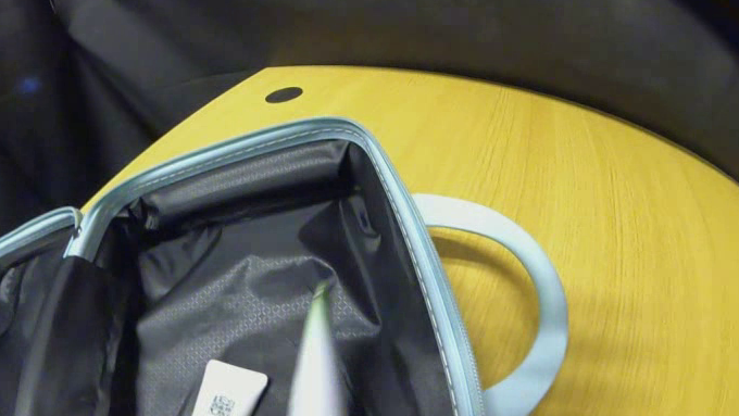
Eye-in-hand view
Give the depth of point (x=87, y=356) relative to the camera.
About 140 mm

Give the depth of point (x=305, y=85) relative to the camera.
About 538 mm

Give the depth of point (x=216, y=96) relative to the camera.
About 683 mm

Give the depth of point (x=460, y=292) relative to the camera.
About 237 mm

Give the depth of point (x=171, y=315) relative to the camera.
About 206 mm

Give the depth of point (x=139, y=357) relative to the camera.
About 179 mm

